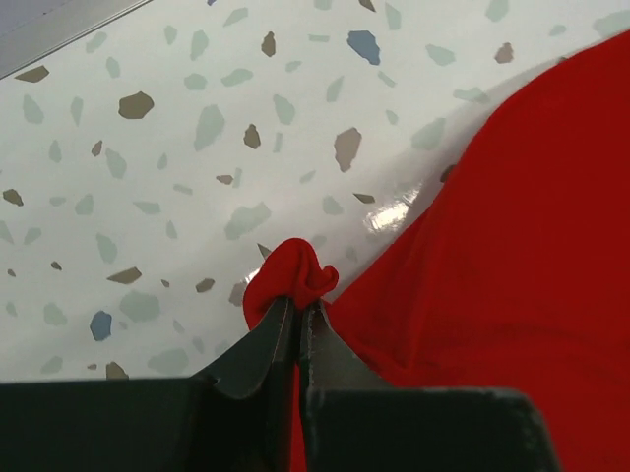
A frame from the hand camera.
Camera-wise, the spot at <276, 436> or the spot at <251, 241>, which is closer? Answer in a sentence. The nearer one is the spot at <276, 436>.
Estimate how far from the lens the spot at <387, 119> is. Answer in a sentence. Its depth is about 194 millimeters.
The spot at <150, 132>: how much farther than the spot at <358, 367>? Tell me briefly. About 119 millimeters further away.
